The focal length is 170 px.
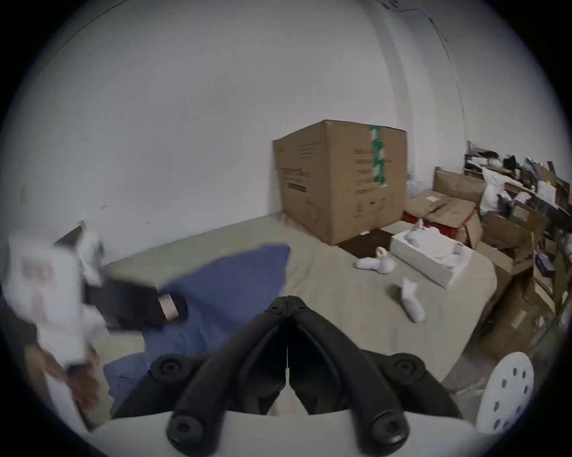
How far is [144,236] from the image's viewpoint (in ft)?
2.901

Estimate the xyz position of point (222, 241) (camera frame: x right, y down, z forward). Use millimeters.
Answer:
(-339, 67, 864)

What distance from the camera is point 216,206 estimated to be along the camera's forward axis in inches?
40.42

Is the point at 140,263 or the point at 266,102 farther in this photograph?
the point at 266,102

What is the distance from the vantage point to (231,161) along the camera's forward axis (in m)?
0.969

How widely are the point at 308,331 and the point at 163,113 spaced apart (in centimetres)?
123.1

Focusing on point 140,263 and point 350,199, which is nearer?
point 350,199

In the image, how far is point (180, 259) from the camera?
73.6 cm

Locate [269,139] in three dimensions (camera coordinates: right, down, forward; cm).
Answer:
(-10.5, -58.4, 100.5)

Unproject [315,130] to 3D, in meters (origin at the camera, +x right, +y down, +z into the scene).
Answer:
(0.111, -0.373, 0.567)

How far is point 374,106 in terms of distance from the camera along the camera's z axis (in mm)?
1178

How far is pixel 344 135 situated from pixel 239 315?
2.215 feet

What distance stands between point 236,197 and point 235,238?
1.041ft

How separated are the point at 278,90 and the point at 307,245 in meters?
1.024

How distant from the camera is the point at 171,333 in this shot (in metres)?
0.330

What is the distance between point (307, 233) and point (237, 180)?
565 millimetres

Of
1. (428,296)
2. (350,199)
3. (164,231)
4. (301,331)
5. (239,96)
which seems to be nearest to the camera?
(301,331)

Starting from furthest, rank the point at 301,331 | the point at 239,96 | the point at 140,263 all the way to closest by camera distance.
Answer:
the point at 239,96 → the point at 140,263 → the point at 301,331

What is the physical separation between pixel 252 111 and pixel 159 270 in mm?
1051

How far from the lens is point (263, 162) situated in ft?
3.439

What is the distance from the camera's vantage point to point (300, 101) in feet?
3.190

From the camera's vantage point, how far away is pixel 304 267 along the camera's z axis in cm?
57.4

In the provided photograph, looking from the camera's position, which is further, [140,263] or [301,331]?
[140,263]
